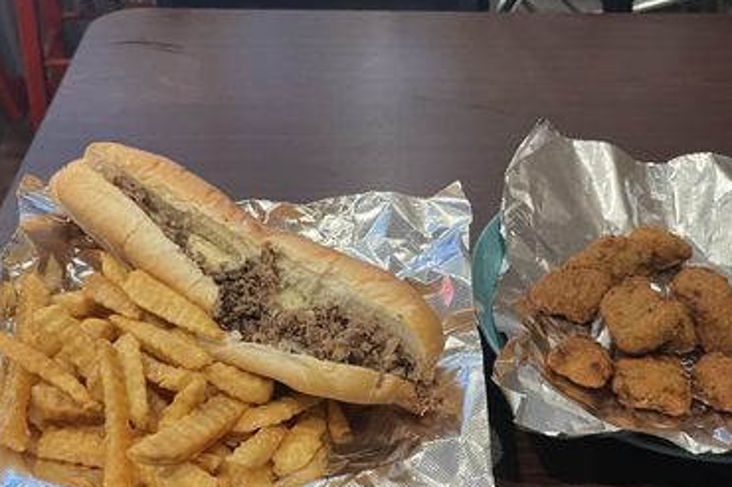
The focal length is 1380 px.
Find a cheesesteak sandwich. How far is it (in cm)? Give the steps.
Position in the image: (260, 282)
Endpoints: (66, 167), (430, 381)
Size in pixels = √((430 − 66)² + (381 − 167)²) = 422 px
True size ≈ 26.4 cm
Distance from the camera = focal length × true size / size in pixels = 1380 × 26.4 / 422 = 86.3 cm
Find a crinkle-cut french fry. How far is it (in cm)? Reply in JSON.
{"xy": [115, 430], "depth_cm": 74.3}
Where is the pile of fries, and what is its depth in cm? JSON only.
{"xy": [147, 398], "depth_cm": 77.4}
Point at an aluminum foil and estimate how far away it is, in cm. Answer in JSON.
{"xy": [357, 470], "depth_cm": 77.9}
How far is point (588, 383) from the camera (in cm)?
80.4
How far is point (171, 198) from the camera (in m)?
0.90
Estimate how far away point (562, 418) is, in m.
0.79
